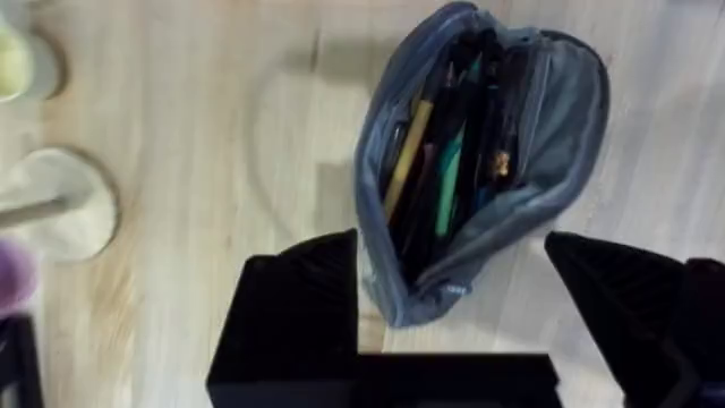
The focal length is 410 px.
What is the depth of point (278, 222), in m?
0.347
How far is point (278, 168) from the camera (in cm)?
33.6
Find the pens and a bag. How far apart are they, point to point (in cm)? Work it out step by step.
Pens: at (436, 170), depth ~ 28.3 cm
Bag: at (482, 160), depth ~ 28.5 cm
Difference across the image ~ 3.3 cm
Depth difference = 28.5 - 28.3 = 0.2 cm
Straight-line distance = sqrt(difference across the image**2 + depth difference**2) = sqrt(3.3**2 + 0.2**2) = 3.3 cm
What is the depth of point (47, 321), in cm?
39.4
